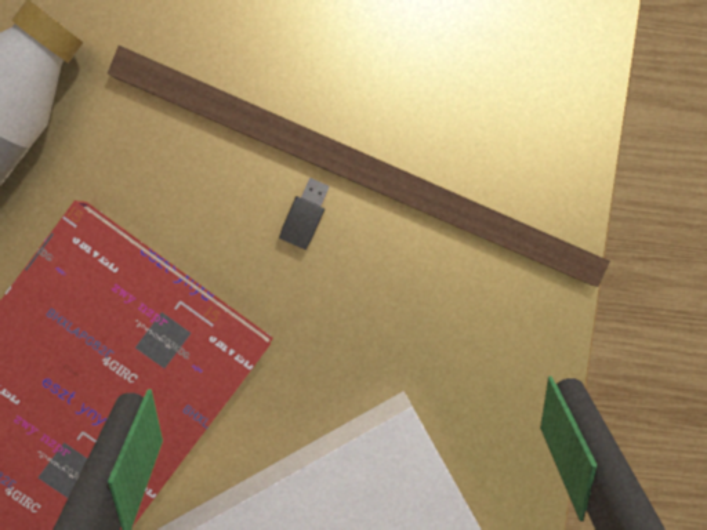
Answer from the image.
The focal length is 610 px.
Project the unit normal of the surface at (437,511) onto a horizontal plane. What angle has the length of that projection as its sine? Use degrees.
0
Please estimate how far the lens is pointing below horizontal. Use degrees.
85
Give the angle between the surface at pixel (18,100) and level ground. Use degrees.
50
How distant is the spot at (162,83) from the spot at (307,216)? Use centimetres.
10
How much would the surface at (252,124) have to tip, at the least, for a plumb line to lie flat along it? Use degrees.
89
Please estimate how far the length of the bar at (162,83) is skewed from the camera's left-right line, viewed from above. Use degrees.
23
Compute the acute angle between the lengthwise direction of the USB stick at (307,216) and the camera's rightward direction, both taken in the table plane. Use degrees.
66
